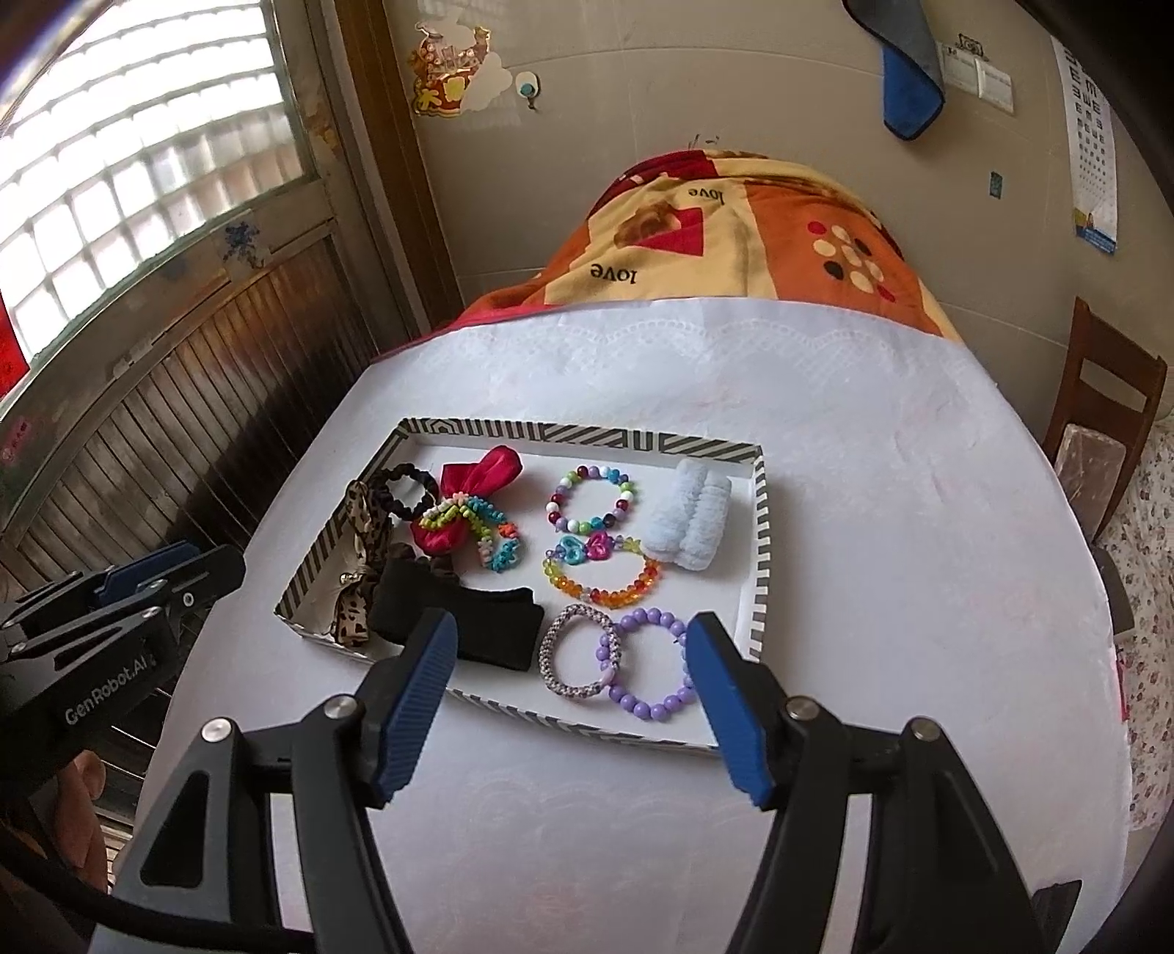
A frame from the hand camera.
### If the wrist camera were aimed at the pale blue fluffy scrunchie, which way should it pan to aim at the red bow, right or left?
[A] right
[B] left
B

### Counting the pale blue fluffy scrunchie and the red bow, how many lie further left in the image than the red bow: none or one?
[A] none
[B] one
A

